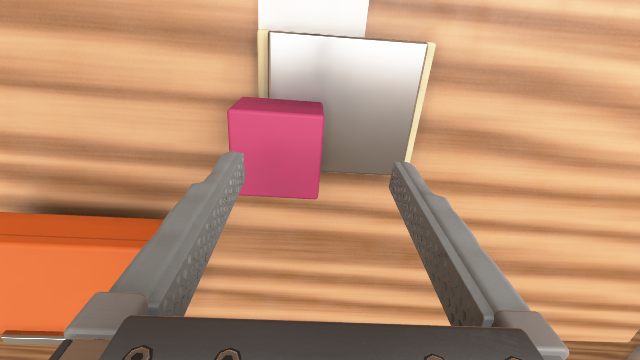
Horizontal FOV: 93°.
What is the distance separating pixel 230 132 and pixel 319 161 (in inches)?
2.71

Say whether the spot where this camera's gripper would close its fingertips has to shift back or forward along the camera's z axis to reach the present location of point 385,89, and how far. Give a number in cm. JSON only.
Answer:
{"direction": "forward", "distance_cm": 8.9}

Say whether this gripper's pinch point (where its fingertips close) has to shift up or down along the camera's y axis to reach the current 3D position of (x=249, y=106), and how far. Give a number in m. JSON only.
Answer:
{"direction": "up", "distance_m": 0.049}

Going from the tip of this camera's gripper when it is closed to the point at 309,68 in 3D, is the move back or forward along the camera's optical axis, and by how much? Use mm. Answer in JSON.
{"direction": "forward", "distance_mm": 81}

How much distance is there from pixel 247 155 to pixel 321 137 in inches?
2.25

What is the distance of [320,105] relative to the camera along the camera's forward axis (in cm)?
24.6

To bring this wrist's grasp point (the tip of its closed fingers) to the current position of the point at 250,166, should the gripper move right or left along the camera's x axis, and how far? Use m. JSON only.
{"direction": "left", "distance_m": 0.052}

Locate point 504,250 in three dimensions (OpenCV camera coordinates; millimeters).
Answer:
(226, 86, 371)

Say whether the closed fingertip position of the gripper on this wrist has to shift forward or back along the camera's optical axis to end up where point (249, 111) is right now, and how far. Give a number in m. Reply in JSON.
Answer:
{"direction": "forward", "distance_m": 0.046}

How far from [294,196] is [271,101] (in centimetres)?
7.9

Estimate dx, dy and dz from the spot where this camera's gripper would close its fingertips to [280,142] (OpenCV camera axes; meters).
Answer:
(-0.028, -0.023, 0.056)

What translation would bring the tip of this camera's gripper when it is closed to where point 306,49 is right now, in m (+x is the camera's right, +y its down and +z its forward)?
(-0.010, -0.099, 0.074)

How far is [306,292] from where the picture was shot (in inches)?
15.56

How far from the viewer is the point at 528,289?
0.402m

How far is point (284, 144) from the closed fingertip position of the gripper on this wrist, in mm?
65

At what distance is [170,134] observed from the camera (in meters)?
0.296

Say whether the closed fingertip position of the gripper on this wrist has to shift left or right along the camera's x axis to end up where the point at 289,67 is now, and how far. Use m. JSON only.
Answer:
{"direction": "left", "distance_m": 0.024}

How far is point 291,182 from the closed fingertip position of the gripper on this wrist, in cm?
7.4

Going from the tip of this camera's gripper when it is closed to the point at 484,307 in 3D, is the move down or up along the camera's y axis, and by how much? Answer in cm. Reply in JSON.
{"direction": "down", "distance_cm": 3.9}

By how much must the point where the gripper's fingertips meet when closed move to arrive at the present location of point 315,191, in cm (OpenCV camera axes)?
(-0.3, 1.4, 7.4)
